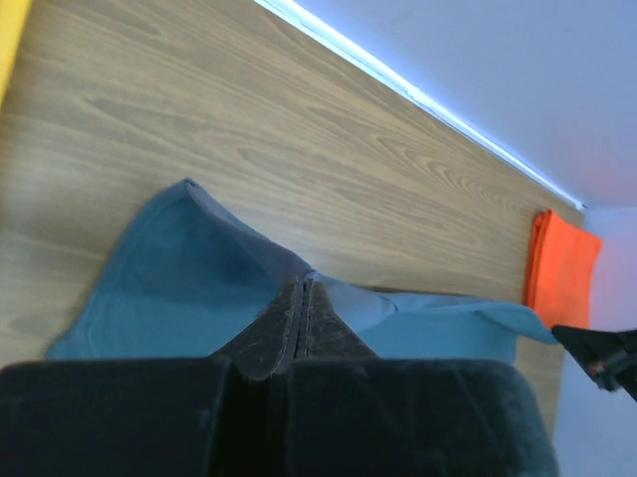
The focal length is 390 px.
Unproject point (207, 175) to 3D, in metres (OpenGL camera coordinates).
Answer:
(-0.099, 0.060, -0.339)

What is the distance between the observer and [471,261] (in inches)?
22.55

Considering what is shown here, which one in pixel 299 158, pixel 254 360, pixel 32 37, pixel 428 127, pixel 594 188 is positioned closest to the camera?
pixel 254 360

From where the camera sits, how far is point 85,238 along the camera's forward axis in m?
0.29

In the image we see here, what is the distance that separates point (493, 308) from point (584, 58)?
1.061 feet

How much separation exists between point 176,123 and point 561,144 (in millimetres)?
533

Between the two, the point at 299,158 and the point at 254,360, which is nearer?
the point at 254,360

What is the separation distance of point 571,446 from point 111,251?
2.912 ft

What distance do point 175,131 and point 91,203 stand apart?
0.288 ft

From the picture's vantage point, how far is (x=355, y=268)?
0.44 meters

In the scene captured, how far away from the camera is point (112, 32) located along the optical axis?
293 millimetres

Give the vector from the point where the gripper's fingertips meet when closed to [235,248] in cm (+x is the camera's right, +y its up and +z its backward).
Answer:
(-7.1, 1.2, -20.1)

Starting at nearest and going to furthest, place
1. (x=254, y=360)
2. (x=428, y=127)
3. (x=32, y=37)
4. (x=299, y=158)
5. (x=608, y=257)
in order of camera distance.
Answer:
(x=254, y=360), (x=32, y=37), (x=299, y=158), (x=428, y=127), (x=608, y=257)

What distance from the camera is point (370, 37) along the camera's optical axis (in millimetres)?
411

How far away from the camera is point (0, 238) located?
0.26 m

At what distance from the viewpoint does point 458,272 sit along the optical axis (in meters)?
0.56

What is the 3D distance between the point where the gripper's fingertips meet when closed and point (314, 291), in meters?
0.02

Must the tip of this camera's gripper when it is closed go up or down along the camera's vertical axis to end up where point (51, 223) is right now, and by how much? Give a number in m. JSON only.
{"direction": "up", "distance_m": 0.031}

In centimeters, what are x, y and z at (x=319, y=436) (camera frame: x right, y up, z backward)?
(0.0, -1.5, -3.0)

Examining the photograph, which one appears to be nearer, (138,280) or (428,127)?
(138,280)

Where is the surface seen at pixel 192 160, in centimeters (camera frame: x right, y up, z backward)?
(-11.0, 7.1, -33.2)

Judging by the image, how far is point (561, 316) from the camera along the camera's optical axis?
72.0cm

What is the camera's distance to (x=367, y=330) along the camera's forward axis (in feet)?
1.50

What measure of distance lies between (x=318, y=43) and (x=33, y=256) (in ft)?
1.06

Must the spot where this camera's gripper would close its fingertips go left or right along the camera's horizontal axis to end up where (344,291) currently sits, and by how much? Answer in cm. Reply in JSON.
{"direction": "right", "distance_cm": 3.1}

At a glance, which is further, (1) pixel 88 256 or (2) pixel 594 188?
(2) pixel 594 188

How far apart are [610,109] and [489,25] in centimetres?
21.0
